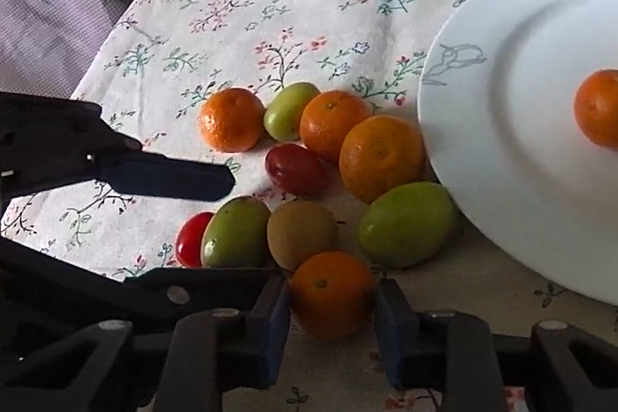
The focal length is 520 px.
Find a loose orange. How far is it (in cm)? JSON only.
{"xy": [331, 290], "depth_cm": 14.1}
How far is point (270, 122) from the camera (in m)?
0.239
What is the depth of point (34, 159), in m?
0.165
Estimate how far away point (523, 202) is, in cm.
16.8
